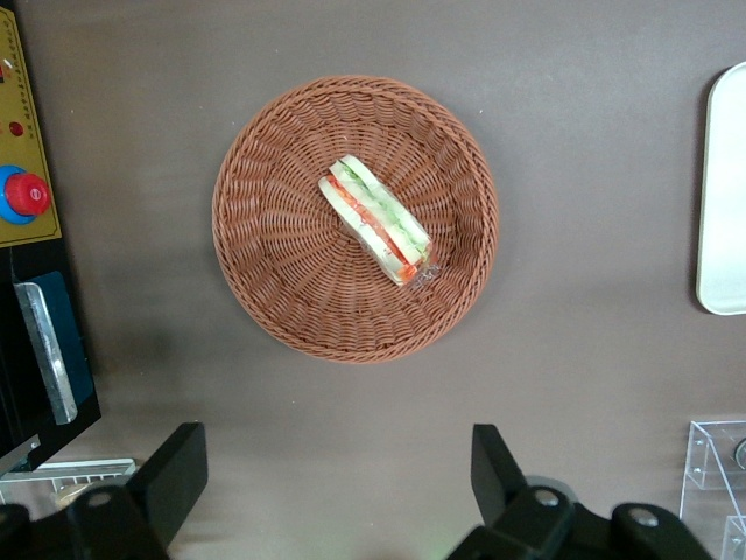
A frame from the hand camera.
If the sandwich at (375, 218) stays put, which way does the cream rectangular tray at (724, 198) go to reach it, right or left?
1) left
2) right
1
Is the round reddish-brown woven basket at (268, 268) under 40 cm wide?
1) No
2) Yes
2
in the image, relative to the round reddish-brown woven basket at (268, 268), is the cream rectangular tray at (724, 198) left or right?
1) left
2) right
2
